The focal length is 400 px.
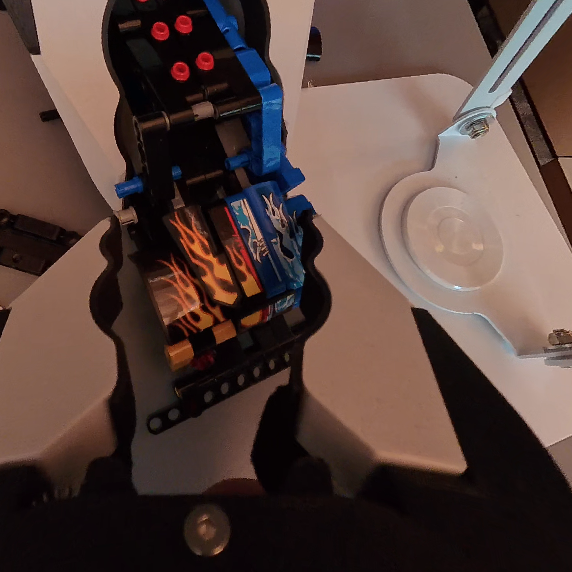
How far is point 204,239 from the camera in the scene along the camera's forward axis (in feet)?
0.429

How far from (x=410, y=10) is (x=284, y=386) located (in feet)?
0.949

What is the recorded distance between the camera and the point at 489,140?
28.3 cm

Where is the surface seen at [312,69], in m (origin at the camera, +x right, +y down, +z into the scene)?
(0.015, -0.141, 0.253)

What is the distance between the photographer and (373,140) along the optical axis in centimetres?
25.1

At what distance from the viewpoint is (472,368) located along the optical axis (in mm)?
86

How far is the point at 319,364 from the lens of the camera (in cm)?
8.1

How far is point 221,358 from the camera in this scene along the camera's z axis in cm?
15.8

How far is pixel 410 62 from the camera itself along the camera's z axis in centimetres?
28.6

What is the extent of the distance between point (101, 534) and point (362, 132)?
0.247m

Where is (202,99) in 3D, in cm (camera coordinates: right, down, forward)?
(-2.7, -5.9, 11.8)

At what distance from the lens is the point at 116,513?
1.96 inches

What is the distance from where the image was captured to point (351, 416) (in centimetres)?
7.3

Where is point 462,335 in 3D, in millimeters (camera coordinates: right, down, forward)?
(89, 24, 236)
